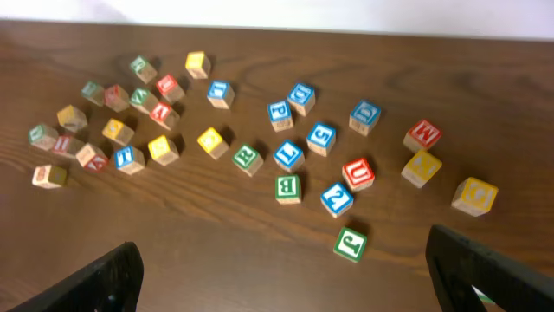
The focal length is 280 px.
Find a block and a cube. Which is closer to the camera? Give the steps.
Block: pixel (476, 191), depth ≈ 31.4 cm
Cube: pixel (424, 134), depth ≈ 34.9 cm
Comparison: 31.4 < 34.9
Closer to the camera: block
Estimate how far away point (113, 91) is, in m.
0.491
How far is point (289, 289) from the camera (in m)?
0.345
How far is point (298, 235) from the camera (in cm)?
36.7
